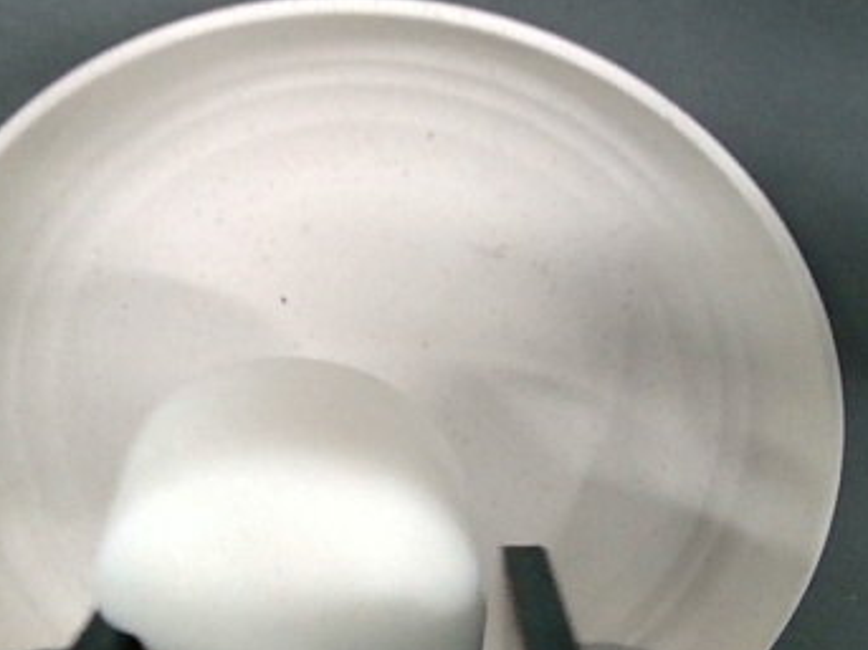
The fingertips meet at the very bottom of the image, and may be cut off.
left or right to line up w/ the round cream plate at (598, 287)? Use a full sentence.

The round cream plate at (598, 287) lies to the gripper's right.

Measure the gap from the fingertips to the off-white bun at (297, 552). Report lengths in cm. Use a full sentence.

The Euclidean distance from the gripper fingertips to the off-white bun at (297, 552) is 4.0 centimetres.

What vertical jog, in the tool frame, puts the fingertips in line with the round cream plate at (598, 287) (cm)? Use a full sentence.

The up/down offset of the round cream plate at (598, 287) from the tool axis, in the gripper's own frame, is 5.4 centimetres up.

